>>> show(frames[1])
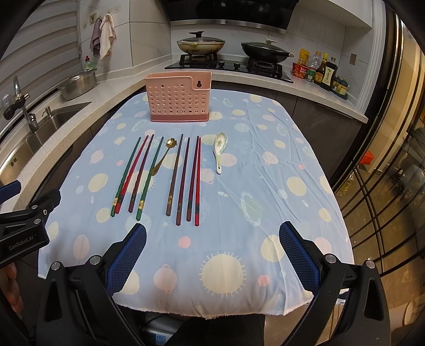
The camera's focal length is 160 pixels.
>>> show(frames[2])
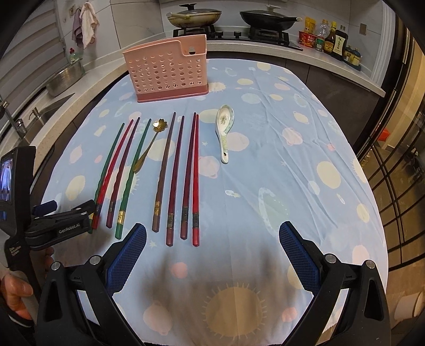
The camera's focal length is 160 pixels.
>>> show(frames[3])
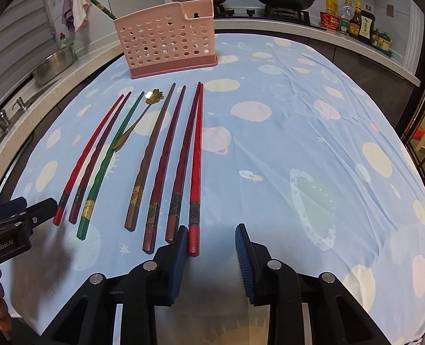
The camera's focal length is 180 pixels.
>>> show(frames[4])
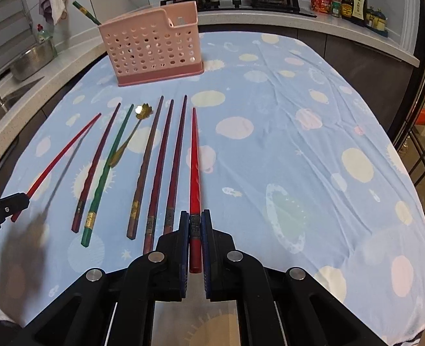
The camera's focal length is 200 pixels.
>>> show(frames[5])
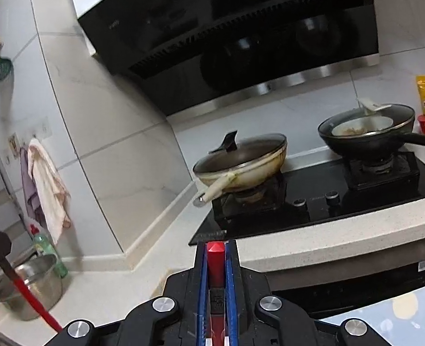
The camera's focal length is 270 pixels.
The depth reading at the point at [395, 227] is 19 inches.
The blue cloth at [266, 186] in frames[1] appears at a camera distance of 13 inches.
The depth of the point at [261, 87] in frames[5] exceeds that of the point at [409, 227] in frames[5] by 20 inches.
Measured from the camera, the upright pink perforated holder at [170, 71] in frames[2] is 12 inches away.
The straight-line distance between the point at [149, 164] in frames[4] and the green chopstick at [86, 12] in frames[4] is 12 inches.
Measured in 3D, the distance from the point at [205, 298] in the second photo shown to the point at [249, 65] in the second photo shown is 24 inches.
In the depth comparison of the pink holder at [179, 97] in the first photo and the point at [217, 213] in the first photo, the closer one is the point at [217, 213] in the first photo.
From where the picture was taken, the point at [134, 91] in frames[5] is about 39 inches away.
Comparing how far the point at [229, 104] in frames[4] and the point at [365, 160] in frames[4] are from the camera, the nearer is the point at [365, 160] in frames[4].
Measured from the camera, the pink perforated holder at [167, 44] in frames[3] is 11 inches away.
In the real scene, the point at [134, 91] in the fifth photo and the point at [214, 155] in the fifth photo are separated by 16 inches, point to point.
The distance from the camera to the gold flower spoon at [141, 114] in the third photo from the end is 9 inches.
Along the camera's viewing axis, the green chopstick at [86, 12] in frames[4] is 9 inches out.
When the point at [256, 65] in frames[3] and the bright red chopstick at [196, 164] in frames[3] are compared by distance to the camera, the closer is the bright red chopstick at [196, 164] in frames[3].
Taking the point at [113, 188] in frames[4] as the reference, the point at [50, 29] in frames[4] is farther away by 14 inches.
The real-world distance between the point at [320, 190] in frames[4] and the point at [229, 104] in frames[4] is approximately 7 inches.
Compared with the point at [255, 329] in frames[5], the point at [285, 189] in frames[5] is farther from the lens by 33 inches.
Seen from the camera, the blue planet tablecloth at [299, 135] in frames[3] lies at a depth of 7 inches.
